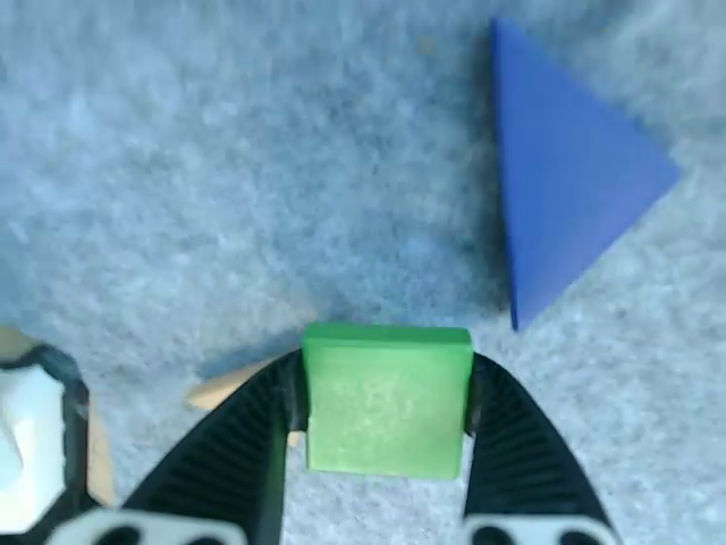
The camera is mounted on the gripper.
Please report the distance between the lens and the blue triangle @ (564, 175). 10.4 cm
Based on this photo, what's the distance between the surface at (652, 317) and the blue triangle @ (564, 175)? 4.6 cm
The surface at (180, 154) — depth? 12.2 cm
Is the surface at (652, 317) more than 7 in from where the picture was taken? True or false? false
